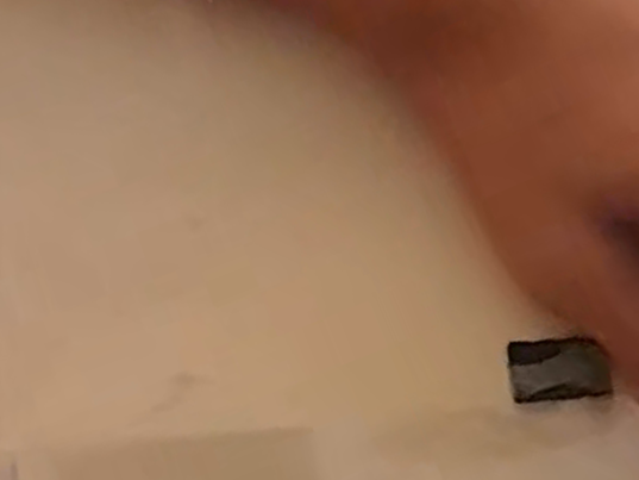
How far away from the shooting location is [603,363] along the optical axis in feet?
0.73

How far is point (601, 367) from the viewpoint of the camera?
0.22 meters

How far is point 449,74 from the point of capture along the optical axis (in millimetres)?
211

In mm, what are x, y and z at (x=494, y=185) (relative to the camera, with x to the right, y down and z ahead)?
(39, -13, 217)

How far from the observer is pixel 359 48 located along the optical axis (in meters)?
0.22

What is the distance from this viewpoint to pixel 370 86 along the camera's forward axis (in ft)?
0.71

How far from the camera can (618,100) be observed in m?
0.20

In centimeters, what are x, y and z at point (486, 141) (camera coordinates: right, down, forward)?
(3.7, -2.3, 21.3)

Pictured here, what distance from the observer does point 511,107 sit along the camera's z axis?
0.21 meters

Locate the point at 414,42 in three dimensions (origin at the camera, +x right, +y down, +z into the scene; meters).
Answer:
(0.021, -0.045, 0.211)

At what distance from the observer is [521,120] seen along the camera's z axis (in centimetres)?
20.9

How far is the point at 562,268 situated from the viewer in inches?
8.63

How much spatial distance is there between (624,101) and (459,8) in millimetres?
40

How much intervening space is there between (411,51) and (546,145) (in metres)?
0.04
